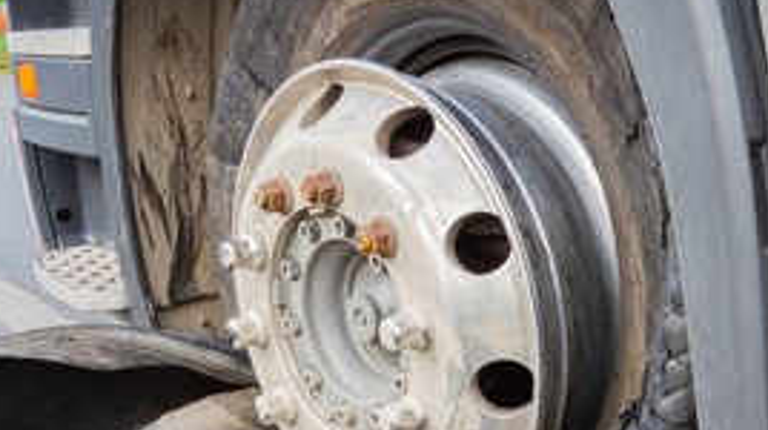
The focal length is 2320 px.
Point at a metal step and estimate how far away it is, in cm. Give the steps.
Location: (84, 276)
Endpoints: (32, 262), (124, 290)
Size in pixels = √((124 − 32)² + (290 − 262)²) = 96 px
Actual size ≈ 15.0 cm
Depth = focal length × actual size / size in pixels = 2320 × 15.0 / 96 = 362.5 cm
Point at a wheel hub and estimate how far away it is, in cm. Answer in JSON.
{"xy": [416, 285], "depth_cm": 276.6}
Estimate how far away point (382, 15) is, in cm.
298.0
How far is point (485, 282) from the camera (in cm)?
273.9
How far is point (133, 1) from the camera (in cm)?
326.8
